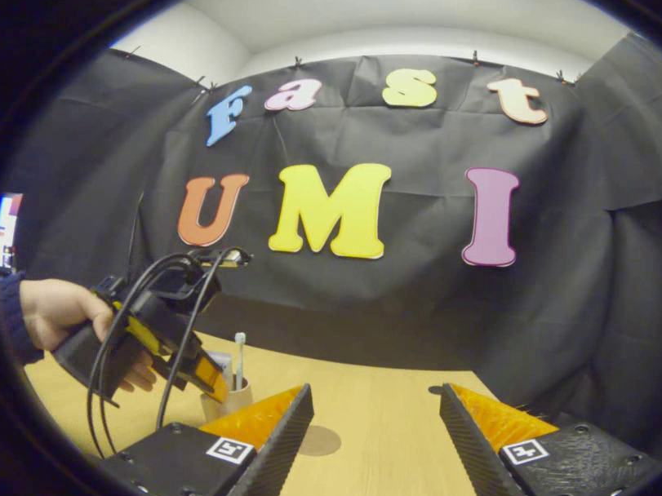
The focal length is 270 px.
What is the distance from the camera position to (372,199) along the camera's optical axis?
73.3 centimetres

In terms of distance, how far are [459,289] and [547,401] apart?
1.799ft

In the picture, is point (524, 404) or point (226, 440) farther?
point (524, 404)

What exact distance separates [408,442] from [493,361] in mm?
419

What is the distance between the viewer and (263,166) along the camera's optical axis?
0.897 m

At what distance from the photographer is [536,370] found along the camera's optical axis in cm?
50.4

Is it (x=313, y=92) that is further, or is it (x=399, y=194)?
(x=313, y=92)

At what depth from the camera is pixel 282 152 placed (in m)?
0.880

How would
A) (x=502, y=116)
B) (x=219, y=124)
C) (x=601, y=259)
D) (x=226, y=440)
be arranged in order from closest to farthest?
(x=226, y=440), (x=601, y=259), (x=502, y=116), (x=219, y=124)

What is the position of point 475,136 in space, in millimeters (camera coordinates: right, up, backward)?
(424, 411, -660)

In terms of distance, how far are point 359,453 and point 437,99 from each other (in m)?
1.121

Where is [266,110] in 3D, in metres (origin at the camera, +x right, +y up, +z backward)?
(-0.304, 0.664, -0.960)

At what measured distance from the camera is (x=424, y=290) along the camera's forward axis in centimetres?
65.0

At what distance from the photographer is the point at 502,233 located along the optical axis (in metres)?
0.576

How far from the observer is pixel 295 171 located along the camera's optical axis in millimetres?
843

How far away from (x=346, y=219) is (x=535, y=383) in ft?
2.670

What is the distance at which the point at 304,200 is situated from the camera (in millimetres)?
813

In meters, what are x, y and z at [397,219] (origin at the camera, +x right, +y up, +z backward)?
(0.180, 0.090, -0.697)

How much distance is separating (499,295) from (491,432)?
0.643m

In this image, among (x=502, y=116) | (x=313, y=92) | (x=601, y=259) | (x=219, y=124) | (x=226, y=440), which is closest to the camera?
(x=226, y=440)

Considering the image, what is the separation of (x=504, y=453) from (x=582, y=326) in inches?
31.11

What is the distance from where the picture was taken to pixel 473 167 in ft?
2.087

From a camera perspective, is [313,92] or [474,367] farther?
[313,92]
